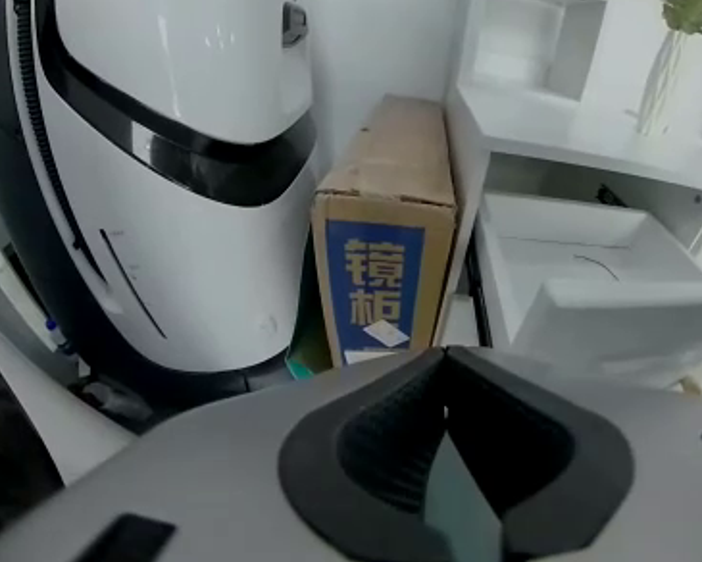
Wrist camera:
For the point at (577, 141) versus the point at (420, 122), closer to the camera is the point at (577, 141).
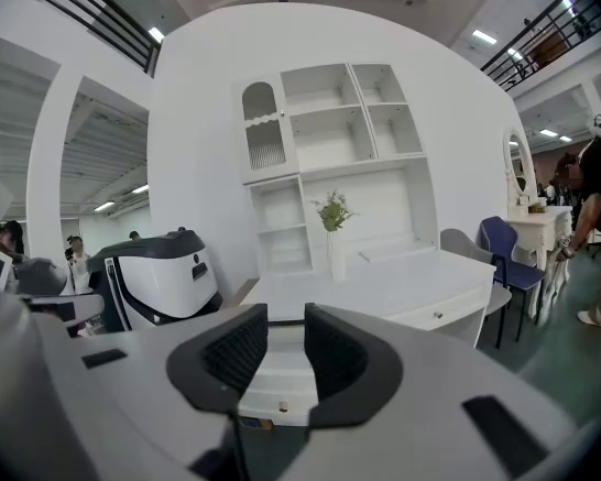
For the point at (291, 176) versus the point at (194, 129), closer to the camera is the point at (291, 176).
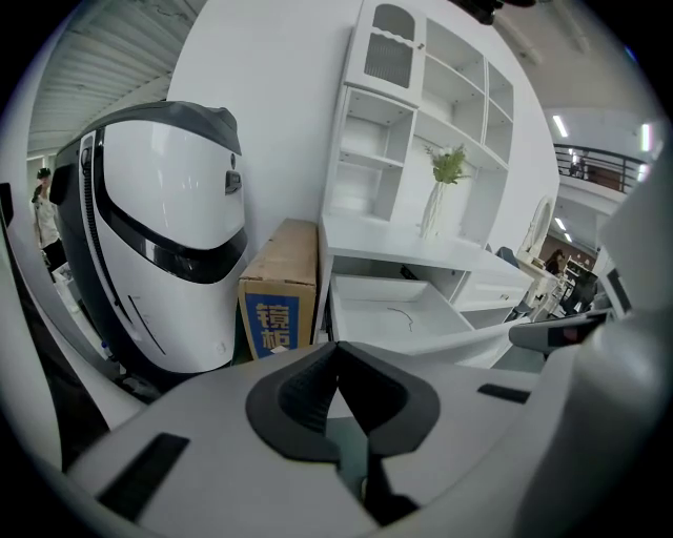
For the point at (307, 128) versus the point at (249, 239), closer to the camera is the point at (307, 128).
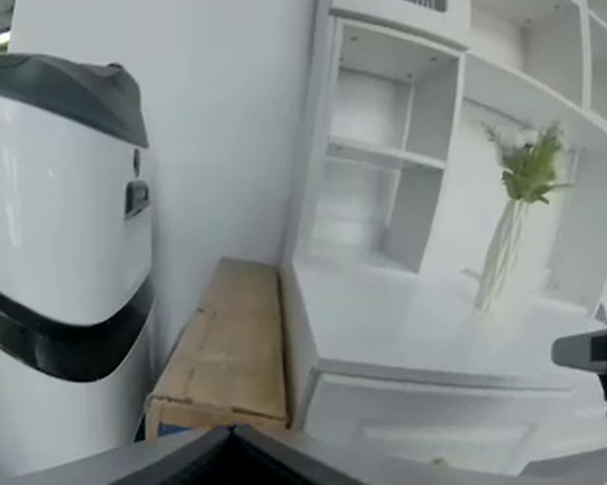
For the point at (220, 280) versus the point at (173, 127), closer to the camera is the point at (220, 280).
